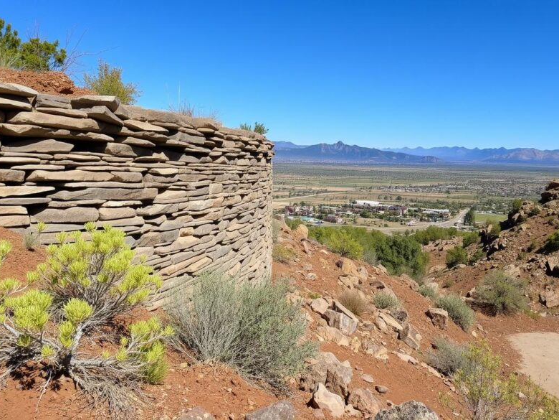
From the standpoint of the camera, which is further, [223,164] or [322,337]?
[322,337]

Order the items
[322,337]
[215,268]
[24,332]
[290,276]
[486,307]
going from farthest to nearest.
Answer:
[486,307]
[290,276]
[322,337]
[215,268]
[24,332]

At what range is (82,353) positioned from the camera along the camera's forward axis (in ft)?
9.58

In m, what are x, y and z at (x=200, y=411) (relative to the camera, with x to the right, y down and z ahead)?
(-0.63, 1.62, 3.07)

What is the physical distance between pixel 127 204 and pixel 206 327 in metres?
1.63

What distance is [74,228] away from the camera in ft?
13.4

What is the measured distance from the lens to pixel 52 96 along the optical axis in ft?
12.6

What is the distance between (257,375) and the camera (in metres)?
4.17

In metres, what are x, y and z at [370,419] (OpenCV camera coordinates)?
(1.07, 2.45, 4.30)

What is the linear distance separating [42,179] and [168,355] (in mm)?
2140

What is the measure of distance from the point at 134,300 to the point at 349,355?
486 centimetres

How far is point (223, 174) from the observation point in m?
5.62

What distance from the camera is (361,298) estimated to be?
9663 millimetres

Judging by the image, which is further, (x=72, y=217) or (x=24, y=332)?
(x=72, y=217)

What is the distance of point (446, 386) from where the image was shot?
24.0 feet

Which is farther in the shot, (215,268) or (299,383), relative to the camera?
(215,268)

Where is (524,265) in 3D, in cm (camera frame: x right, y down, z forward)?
(1370, 309, 1973)

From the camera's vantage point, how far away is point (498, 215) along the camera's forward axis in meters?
74.9

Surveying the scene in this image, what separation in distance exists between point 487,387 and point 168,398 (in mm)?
4404

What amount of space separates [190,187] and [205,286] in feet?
4.21

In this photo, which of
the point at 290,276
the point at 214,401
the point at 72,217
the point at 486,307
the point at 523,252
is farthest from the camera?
the point at 523,252

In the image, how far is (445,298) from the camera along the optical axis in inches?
509

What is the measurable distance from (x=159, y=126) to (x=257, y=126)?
6.00 m
